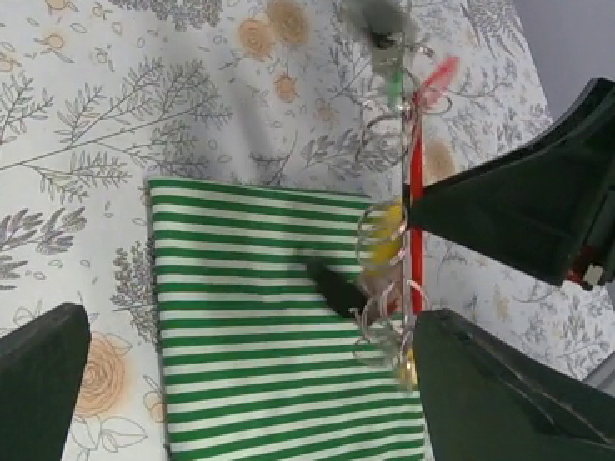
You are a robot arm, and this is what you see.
Prompt: Could you estimate how far the spot at pixel [119, 167] is from the camera?
1: 7.1 inches 2: 26.1 inches 3: 13.6 inches 4: 3.7 inches
Response: 3

Prompt: Depth-wise, the spot at pixel [104, 137] or the spot at pixel [299, 257]: which comes first?
1: the spot at pixel [104, 137] 2: the spot at pixel [299, 257]
Response: 1

Prompt: the depth at the spot at pixel [217, 207]?
1: 14.6 inches 2: 24.4 inches
Response: 1

Prompt: Could you tell me how far apart the spot at pixel [217, 207] and the spot at pixel [104, 137] really are?
1: 2.9 inches 2: 1.7 inches
Response: 1

Prompt: Less than 7.2 inches from the camera: is that where the spot at pixel [319, 243] is?
1: Yes 2: No
Response: 2

Prompt: Work out how far the spot at pixel [49, 456] is from the camera's viewpoint.
1: 7.8 inches 2: 4.7 inches
Response: 2

